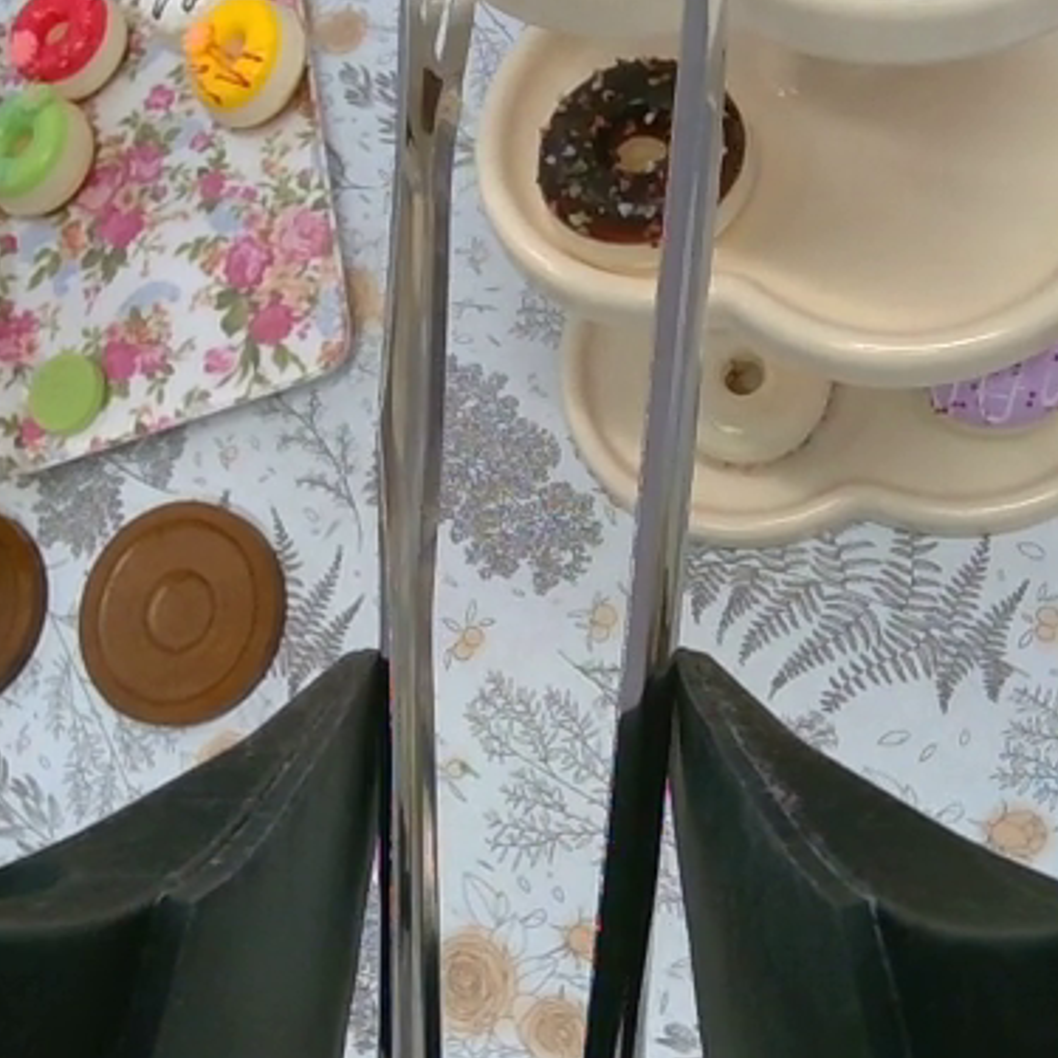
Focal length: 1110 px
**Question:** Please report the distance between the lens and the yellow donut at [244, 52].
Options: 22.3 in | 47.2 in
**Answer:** 22.3 in

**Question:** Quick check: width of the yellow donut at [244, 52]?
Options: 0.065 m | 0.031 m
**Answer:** 0.065 m

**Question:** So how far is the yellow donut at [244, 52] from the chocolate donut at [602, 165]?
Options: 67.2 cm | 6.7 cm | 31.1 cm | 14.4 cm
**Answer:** 31.1 cm

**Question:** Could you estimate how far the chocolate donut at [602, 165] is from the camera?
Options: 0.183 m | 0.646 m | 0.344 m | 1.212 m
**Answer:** 0.344 m

